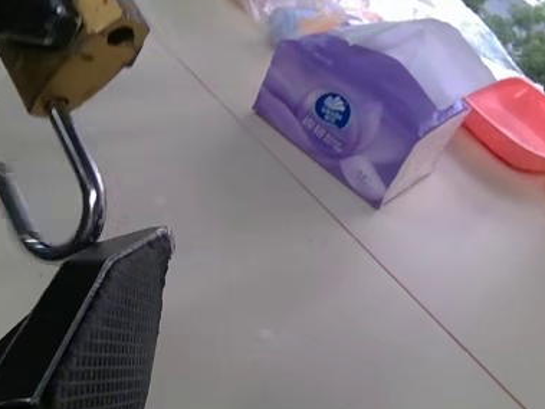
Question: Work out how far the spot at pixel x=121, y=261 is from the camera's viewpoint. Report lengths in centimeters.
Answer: 7.9

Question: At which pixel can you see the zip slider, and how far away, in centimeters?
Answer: no zip slider in this image

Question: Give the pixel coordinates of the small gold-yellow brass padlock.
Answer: x=82, y=7

